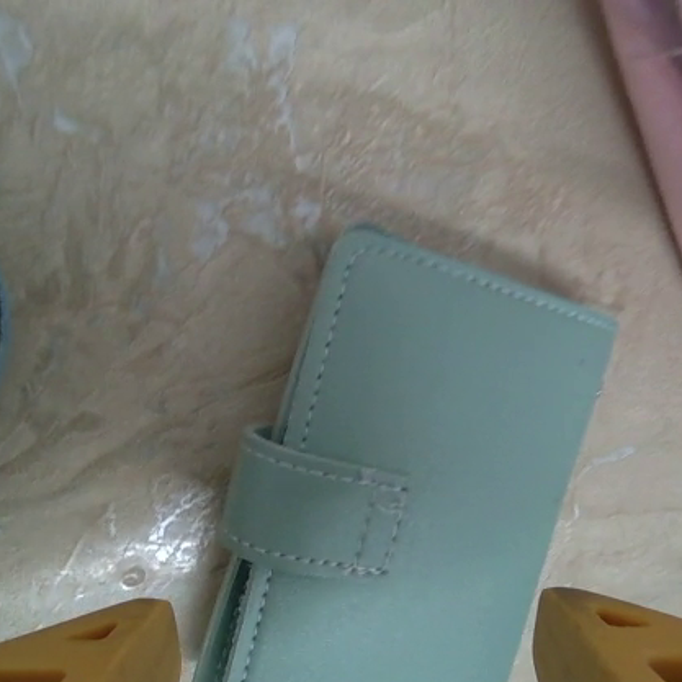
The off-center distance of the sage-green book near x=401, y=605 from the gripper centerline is 9 millimeters to the right.
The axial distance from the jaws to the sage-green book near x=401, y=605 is 28 millimeters.
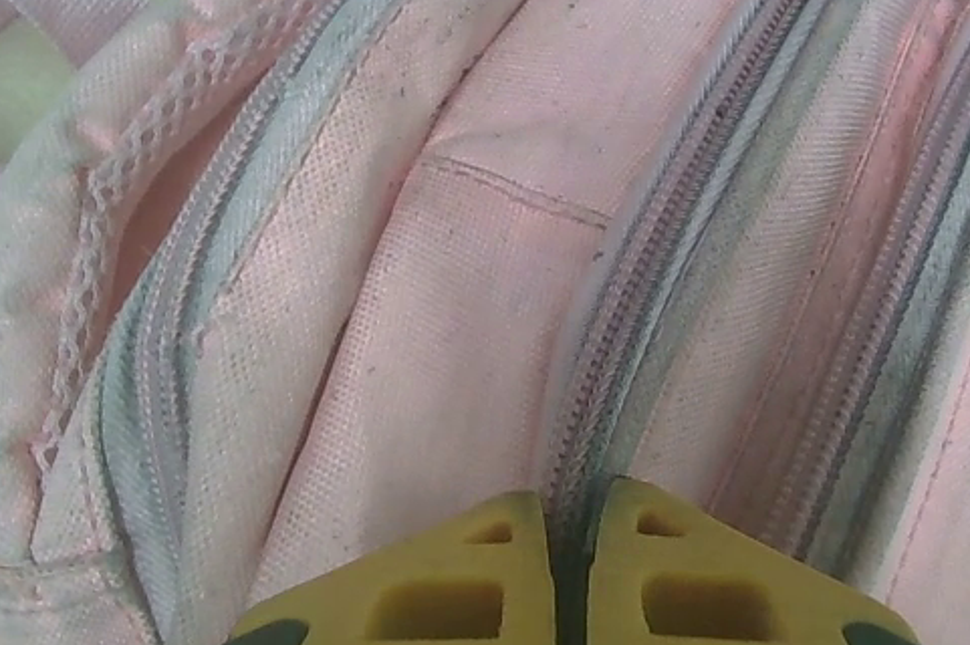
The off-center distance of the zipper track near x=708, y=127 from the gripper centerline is 14 millimeters to the right.
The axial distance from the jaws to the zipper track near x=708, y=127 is 21 millimeters.
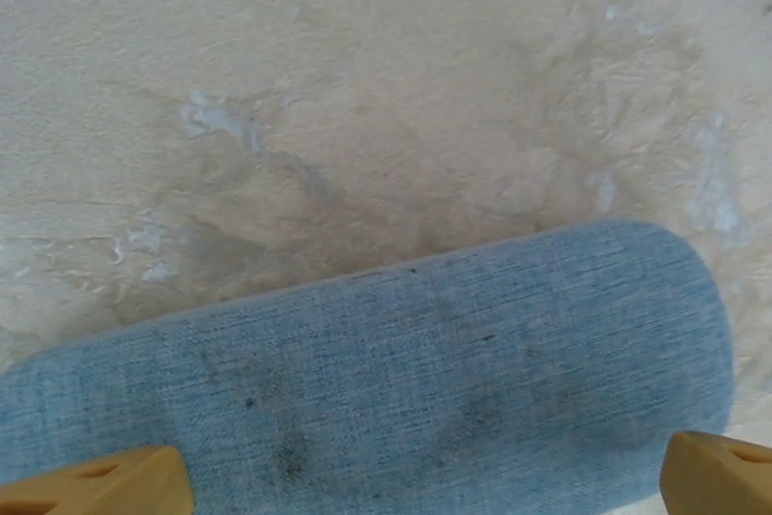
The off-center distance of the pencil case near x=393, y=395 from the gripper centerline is 6 millimeters to the left.
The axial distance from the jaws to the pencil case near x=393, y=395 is 10 millimeters.
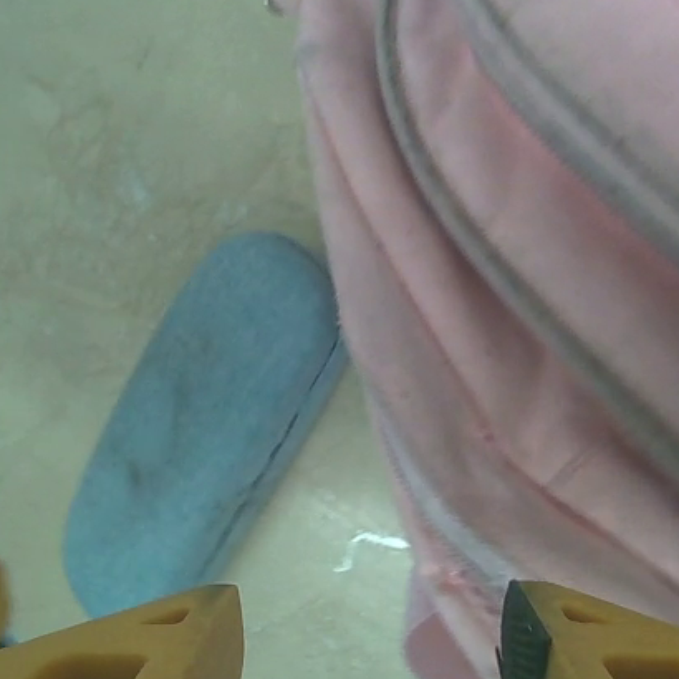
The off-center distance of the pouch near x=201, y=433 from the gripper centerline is 64 millimeters to the left.
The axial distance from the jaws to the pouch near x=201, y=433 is 128 millimeters.
